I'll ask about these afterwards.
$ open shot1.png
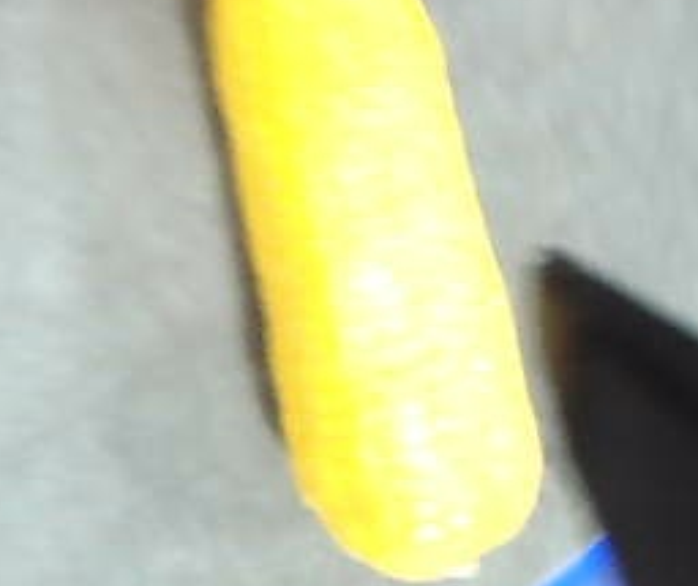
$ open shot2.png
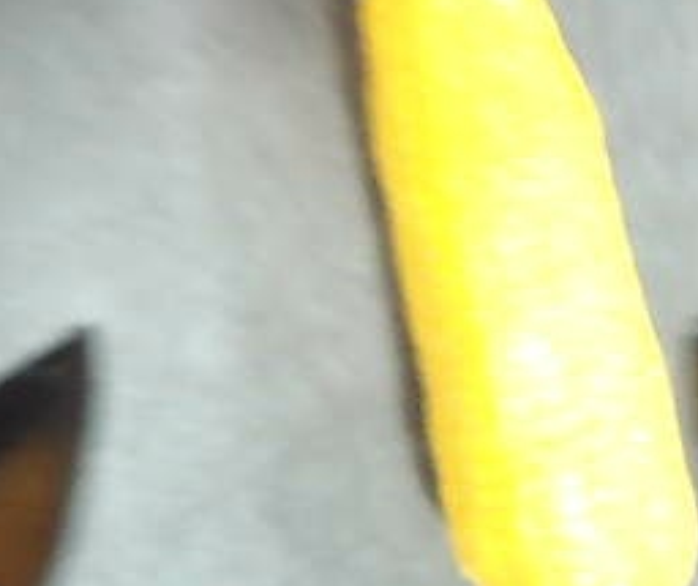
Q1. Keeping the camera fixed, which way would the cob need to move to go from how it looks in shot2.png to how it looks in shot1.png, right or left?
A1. left

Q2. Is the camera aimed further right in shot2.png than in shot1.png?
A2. no

